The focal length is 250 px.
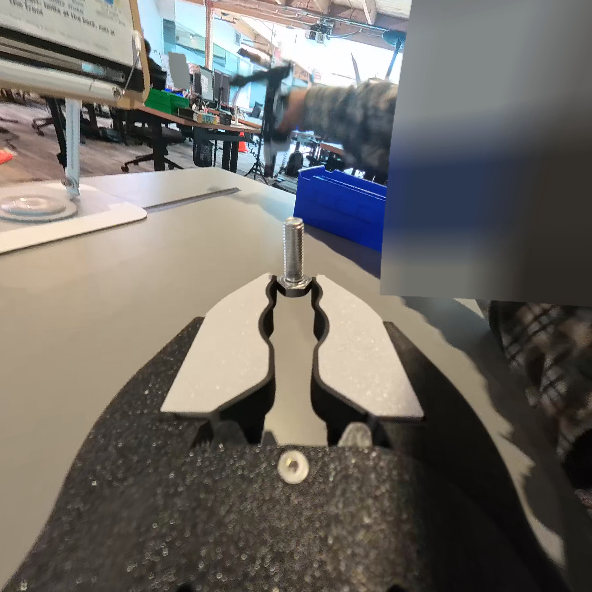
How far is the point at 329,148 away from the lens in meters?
1.62

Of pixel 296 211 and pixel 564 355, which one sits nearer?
pixel 564 355

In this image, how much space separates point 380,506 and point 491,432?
0.26m

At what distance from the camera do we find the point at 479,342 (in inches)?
13.65

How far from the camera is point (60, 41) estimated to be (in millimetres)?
266

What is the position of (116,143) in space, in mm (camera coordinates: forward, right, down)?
(3567, -2584, -2194)

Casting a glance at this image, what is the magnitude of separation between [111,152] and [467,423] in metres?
4.35

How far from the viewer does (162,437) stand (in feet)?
0.19

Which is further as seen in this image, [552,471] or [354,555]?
[552,471]

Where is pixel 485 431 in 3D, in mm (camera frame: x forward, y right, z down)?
(60, 46, 33)

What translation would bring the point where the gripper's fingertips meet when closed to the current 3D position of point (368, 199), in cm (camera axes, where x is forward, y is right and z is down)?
(33.4, 14.0, -17.6)

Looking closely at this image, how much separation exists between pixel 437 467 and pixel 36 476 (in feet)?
0.64

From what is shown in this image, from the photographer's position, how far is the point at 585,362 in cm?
22.1

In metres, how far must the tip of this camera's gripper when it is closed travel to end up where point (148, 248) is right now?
0.28

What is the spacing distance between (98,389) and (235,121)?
3.34 m

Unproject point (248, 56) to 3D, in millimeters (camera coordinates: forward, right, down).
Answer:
(2445, -463, -2360)

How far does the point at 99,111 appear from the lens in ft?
13.18

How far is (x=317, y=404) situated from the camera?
75mm

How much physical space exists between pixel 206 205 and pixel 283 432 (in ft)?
1.54

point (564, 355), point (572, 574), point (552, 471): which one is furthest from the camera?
point (564, 355)

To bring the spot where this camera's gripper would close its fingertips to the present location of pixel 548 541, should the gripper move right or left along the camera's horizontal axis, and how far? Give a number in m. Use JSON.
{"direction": "right", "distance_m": 0.171}

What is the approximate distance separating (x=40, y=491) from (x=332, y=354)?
17.3 centimetres

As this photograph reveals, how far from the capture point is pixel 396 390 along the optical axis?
0.07 meters

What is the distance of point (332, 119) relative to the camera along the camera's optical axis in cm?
44.2

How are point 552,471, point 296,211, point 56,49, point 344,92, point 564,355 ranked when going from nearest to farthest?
1. point 552,471
2. point 564,355
3. point 56,49
4. point 344,92
5. point 296,211

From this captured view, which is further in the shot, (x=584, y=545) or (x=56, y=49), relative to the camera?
(x=56, y=49)

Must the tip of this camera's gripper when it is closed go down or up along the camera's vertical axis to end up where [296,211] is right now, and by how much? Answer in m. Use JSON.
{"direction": "up", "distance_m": 0.181}
